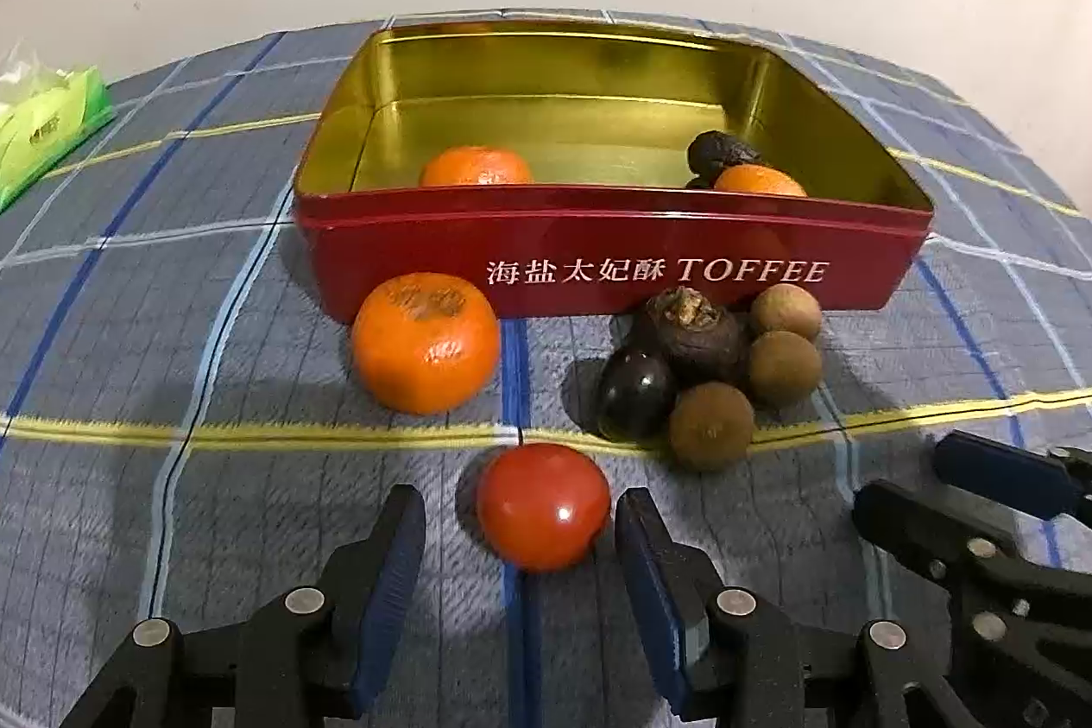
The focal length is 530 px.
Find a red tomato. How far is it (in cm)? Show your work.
Location: (540, 500)
Opposite edges: (476, 507), (609, 507)
Size in the image = 609 - 476 = 133 px
Actual size ≈ 3.0 cm
Depth = focal length * actual size / size in the image = 530 * 3.0 / 133 = 12.0 cm
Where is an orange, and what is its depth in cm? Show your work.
Location: (426, 332)
Opposite edges: (351, 343), (499, 343)
Size in the image = 499 - 351 = 148 px
Actual size ≈ 4.0 cm
Depth = focal length * actual size / size in the image = 530 * 4.0 / 148 = 14.3 cm
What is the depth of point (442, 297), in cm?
14.1
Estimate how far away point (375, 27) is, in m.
0.396
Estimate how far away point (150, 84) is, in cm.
36.3
